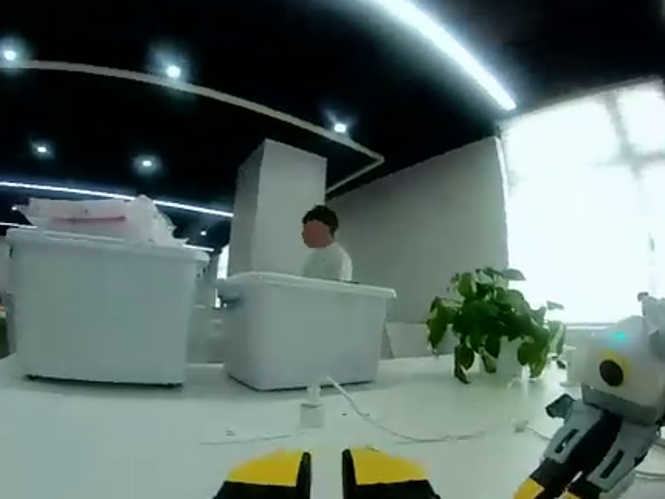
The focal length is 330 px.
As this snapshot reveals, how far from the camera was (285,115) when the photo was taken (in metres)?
2.82

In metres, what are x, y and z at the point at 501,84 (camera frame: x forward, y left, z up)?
(1.958, -1.228, 1.256)

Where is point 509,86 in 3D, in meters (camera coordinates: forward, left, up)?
(2.308, -1.529, 1.485)

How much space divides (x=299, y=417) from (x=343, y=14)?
2441mm

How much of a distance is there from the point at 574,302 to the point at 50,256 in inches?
108.72

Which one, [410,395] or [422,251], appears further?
[422,251]

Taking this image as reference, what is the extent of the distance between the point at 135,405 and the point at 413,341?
140.8 cm

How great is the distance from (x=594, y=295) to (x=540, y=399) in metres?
1.91

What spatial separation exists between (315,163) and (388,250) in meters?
1.25

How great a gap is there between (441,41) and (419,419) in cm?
206.1

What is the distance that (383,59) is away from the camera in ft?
7.54

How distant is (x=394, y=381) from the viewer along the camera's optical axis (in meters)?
0.82

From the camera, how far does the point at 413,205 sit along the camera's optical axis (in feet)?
11.35

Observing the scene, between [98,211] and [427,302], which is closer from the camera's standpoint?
[98,211]

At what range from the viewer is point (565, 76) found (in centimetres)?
197.8

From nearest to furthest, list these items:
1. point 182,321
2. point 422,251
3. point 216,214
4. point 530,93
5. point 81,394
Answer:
1. point 81,394
2. point 182,321
3. point 530,93
4. point 422,251
5. point 216,214

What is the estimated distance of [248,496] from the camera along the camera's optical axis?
6.3 centimetres

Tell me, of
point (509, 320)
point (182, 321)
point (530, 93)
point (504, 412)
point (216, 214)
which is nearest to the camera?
point (504, 412)

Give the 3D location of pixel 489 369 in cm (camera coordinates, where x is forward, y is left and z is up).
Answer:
(79.9, -44.5, -32.5)

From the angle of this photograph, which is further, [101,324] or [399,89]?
[399,89]

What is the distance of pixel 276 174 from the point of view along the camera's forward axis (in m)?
3.15

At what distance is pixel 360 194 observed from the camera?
14.078ft

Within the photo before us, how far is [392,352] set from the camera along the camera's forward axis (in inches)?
59.24
